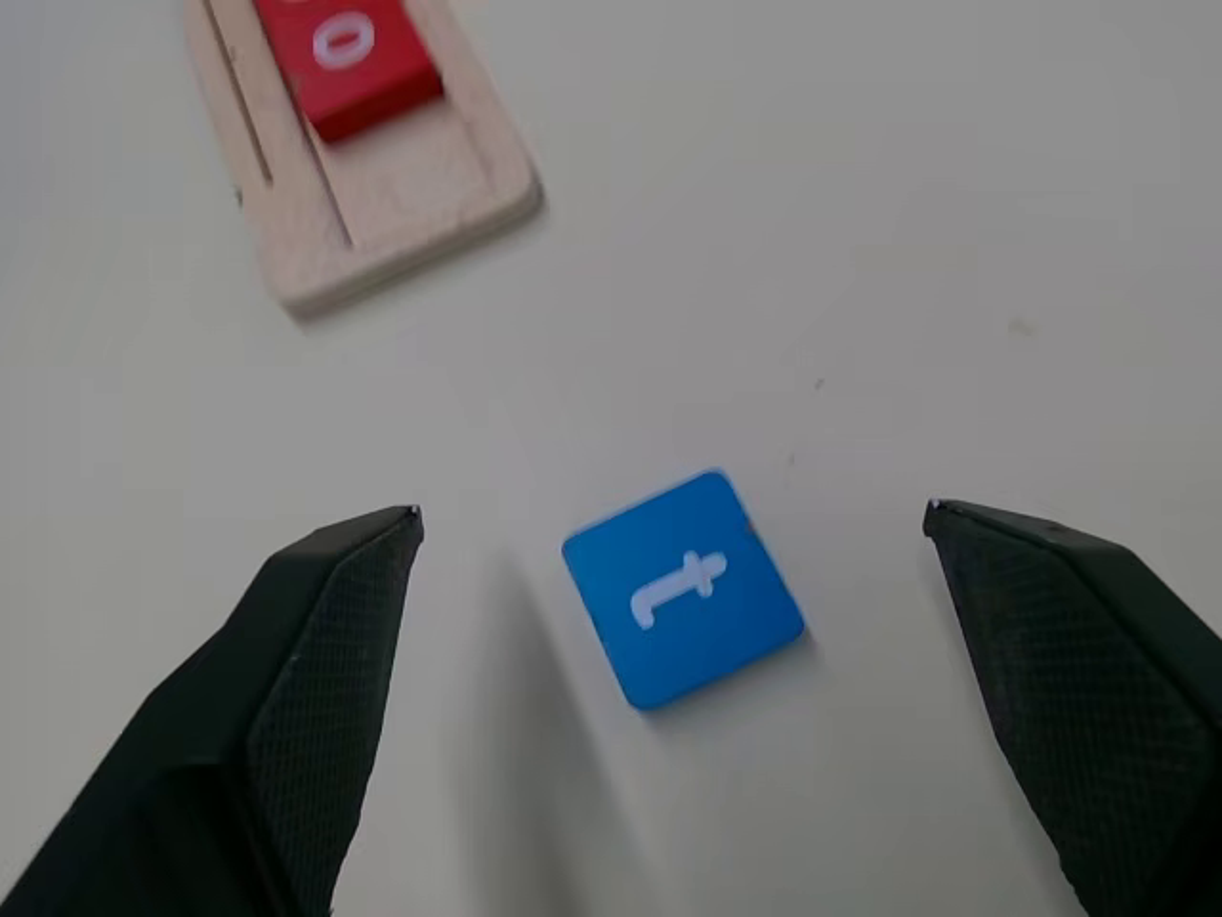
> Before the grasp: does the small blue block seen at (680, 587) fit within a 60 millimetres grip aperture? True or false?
True
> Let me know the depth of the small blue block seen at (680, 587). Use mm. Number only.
122
